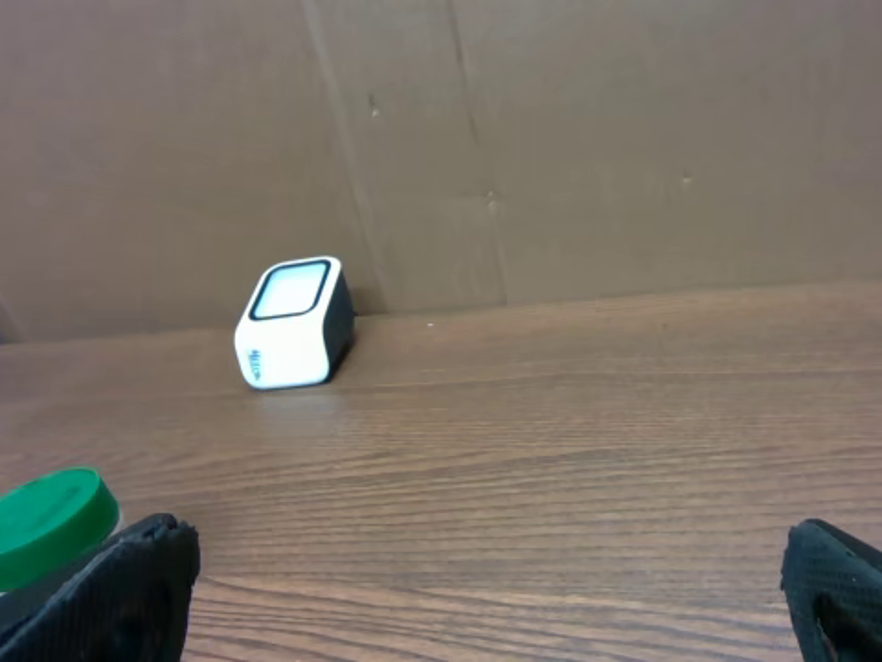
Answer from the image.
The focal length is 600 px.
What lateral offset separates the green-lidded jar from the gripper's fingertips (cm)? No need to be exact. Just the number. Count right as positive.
-23
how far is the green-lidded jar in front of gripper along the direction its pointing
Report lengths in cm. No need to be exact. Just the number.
16
